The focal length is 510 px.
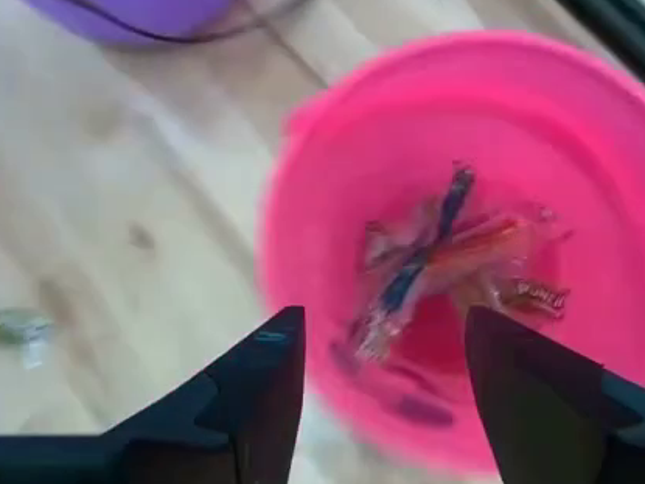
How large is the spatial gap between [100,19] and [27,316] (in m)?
0.179

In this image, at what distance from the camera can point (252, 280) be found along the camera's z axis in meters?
0.292

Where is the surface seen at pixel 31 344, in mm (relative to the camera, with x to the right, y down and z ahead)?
(-175, 62, 312)

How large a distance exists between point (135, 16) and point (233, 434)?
26.8 cm

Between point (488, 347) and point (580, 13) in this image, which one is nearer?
point (488, 347)

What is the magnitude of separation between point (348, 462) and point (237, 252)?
0.131 metres

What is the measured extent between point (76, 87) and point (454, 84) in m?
0.254

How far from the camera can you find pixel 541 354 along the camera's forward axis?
8.0 centimetres

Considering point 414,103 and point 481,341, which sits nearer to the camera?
point 481,341

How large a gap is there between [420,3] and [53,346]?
0.981 feet

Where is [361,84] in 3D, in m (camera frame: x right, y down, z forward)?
(0.014, -0.056, 0.179)

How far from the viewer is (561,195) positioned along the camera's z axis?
0.733 ft

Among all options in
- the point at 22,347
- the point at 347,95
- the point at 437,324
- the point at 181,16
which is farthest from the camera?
the point at 22,347

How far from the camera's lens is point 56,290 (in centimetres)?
31.4

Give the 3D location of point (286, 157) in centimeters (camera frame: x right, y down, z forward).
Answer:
(-1.2, -2.9, 17.5)

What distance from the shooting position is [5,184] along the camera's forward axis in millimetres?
332

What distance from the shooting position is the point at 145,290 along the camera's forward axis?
304 mm

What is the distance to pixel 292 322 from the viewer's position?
3.73 inches

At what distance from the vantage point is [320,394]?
163 mm

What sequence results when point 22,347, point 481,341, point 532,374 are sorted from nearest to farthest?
point 532,374
point 481,341
point 22,347

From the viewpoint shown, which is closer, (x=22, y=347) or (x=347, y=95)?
(x=347, y=95)

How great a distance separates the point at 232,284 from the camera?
11.59 inches
